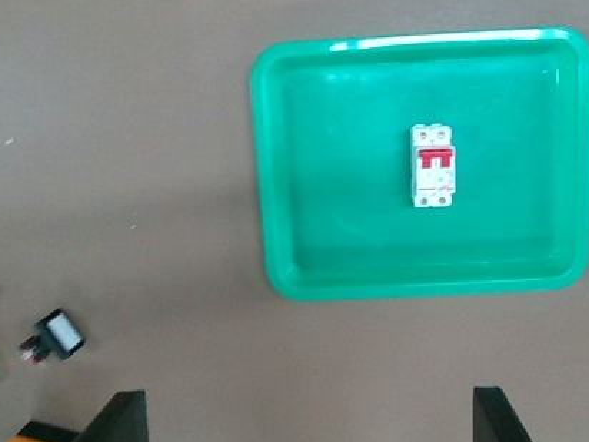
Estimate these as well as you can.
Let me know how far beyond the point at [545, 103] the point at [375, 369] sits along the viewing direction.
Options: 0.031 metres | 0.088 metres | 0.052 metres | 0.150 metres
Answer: 0.088 metres
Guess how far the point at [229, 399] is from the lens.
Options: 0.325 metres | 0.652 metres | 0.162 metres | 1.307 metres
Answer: 0.652 metres
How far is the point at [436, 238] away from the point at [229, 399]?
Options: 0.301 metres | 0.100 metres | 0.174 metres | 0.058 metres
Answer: 0.301 metres
